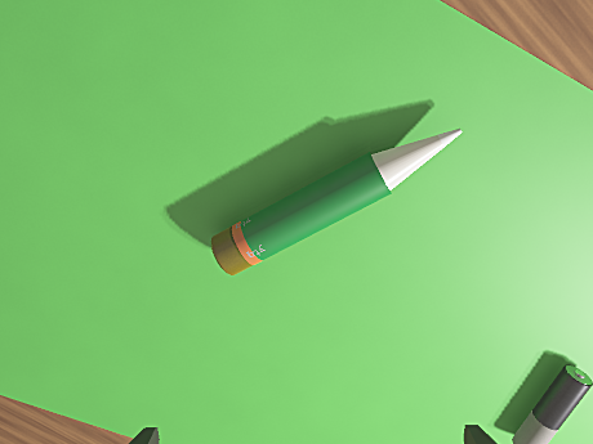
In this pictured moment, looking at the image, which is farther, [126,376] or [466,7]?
[126,376]

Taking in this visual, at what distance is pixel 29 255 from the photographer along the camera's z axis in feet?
0.781

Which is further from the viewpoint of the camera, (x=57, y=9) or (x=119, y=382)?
(x=119, y=382)

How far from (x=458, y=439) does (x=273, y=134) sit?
0.618 feet

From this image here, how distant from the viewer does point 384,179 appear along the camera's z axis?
209 millimetres

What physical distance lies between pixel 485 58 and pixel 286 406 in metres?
0.183

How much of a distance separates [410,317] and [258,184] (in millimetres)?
94

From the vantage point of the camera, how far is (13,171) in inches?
8.73

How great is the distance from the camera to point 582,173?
0.228m

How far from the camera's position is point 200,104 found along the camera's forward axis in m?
0.212

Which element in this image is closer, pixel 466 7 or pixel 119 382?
pixel 466 7

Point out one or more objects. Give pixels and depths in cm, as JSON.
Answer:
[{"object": "battery", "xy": [552, 411], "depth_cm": 26.7}, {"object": "marker", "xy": [321, 203], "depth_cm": 21.2}]

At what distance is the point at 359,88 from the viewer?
0.692 feet

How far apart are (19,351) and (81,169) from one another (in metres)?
0.098

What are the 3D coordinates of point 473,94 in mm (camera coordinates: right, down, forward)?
(67, -48, 213)

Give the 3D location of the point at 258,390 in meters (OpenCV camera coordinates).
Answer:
(-0.018, 0.082, 0.273)

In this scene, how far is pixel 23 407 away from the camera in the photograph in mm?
274

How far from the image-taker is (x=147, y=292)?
0.247 m
